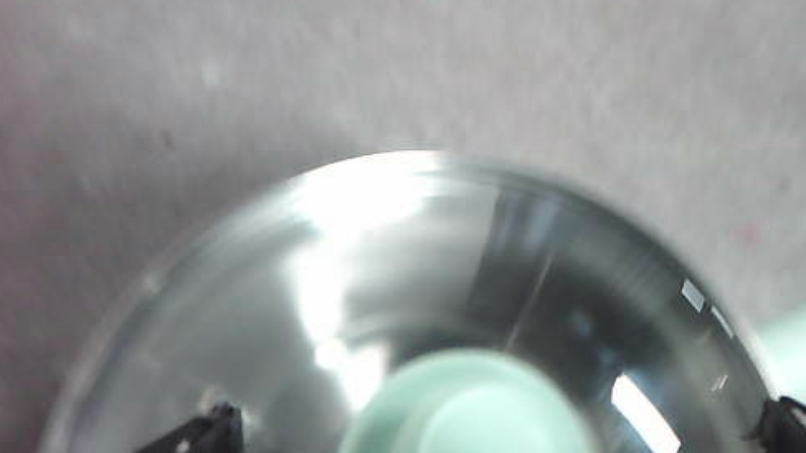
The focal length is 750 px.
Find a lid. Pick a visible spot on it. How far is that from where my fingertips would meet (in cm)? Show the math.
Where the fingertips would meet: pixel (510, 424), depth: about 12.3 cm
Lid: pixel (501, 404), depth: about 12.7 cm
Forward = object depth - fingertip depth = 12.7 - 12.3 = 0.4 cm
Right of the fingertips: about -0.2 cm
Down from the fingertips: about -0.3 cm
Total distance = sqrt(forward^2 + right^2 + down^2) = sqrt(0.4^2 + (-0.2)^2 + (-0.3)^2) = 0.5 cm
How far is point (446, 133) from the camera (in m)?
0.358
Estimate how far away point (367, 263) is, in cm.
19.9
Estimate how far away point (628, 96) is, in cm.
38.8
